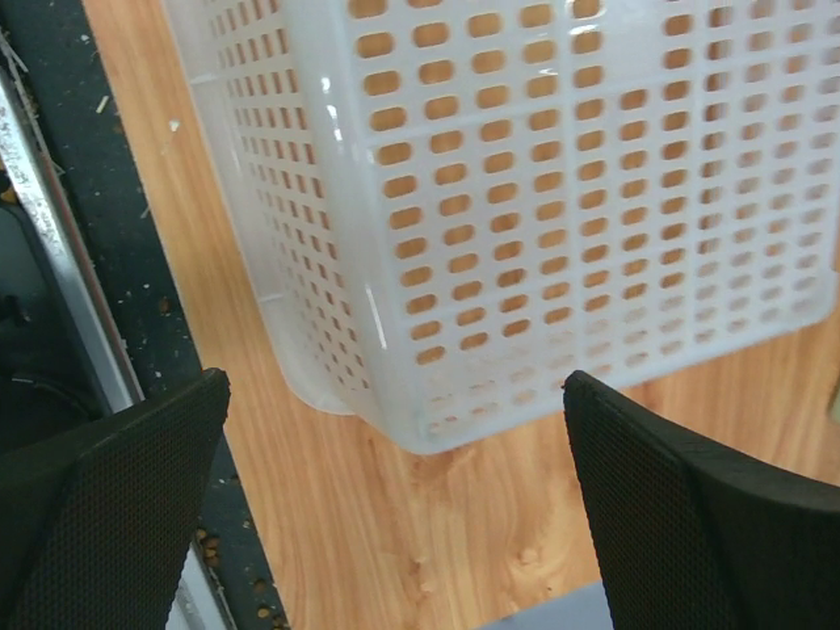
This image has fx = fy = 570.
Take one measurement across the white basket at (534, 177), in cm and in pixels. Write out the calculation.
Real size ≈ 24.9 cm
Edges: (235, 226), (838, 226)
Apparent size = 838 − 235 = 603 px
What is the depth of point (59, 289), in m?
0.242
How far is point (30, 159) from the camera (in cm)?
22.3
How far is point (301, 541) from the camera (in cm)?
32.9
